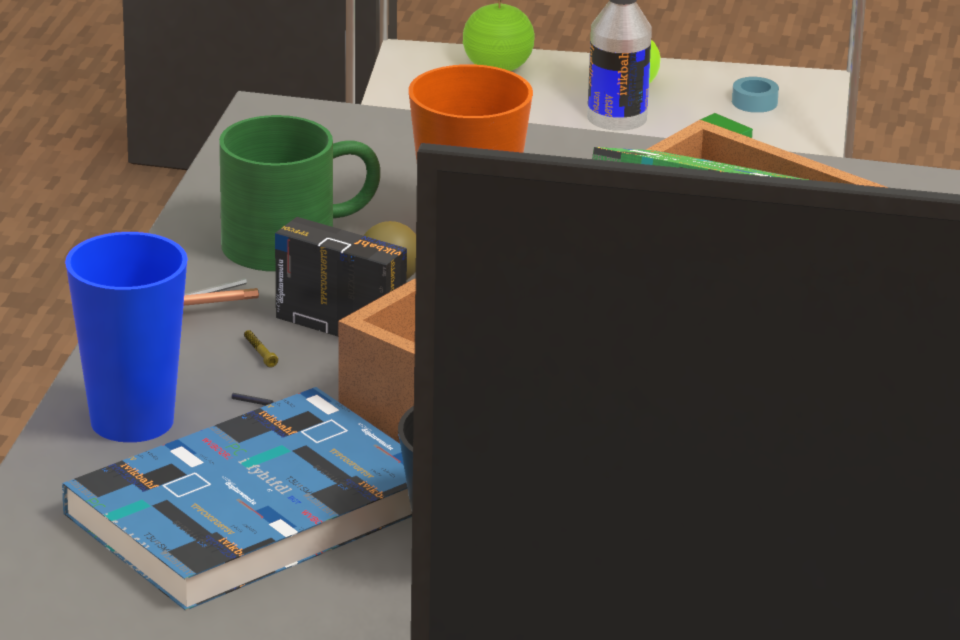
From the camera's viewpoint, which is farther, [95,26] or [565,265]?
[95,26]

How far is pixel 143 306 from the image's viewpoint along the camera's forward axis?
198.2 cm

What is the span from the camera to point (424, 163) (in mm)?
1427

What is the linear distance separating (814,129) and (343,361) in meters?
1.457

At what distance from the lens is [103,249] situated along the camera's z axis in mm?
2032

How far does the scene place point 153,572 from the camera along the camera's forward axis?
74.83 inches

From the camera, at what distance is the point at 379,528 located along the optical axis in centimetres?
195.7

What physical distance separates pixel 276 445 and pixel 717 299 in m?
0.611

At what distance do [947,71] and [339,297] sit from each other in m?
2.286

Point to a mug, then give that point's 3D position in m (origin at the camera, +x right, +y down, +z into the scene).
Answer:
(281, 182), at (-0.133, -0.092, 2.202)

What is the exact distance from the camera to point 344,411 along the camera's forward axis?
203.2 centimetres

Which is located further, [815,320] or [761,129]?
[761,129]

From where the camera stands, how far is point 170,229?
2.285 meters

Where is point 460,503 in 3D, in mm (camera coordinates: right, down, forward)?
(-9, 84, 1509)

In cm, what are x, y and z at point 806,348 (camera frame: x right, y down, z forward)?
(14.3, 1.2, 143.9)

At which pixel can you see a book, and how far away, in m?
[244, 497], 1.944 m

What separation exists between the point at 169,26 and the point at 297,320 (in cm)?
178.7

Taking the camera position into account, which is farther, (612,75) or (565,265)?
(612,75)

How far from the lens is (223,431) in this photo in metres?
2.009
